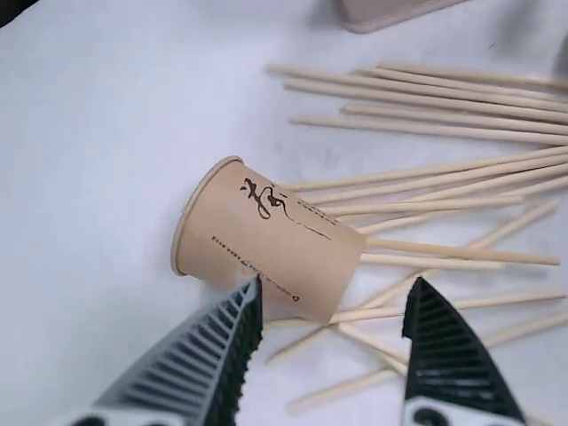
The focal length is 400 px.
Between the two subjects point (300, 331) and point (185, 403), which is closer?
point (185, 403)

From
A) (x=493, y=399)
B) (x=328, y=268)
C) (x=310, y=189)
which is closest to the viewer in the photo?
(x=493, y=399)

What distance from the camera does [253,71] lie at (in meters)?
0.260

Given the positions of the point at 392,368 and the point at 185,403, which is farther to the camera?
the point at 392,368

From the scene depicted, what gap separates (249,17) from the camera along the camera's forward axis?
266mm

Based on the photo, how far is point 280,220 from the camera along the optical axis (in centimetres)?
17.8

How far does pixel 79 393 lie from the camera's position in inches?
10.21

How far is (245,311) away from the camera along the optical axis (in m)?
0.112

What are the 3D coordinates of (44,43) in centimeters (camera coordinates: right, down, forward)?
(-17.5, -12.5, 30.7)

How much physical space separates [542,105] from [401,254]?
0.108m

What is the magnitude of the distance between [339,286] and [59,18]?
0.963 ft

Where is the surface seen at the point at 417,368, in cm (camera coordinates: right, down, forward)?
(3.2, 3.6, 9.2)

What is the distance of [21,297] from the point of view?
0.918ft

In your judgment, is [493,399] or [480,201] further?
[480,201]

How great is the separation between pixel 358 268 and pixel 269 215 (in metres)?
0.077

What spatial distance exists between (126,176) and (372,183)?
0.529ft

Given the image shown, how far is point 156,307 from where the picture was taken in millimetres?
254

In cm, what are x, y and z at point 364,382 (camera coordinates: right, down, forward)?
(4.7, 9.2, 21.3)

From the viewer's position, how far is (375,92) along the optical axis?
0.236 meters

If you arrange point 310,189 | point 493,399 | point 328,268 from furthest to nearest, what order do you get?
point 310,189 → point 328,268 → point 493,399

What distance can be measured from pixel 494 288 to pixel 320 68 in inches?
6.27

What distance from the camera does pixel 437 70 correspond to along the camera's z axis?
9.02 inches

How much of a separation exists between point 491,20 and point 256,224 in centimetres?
17.9
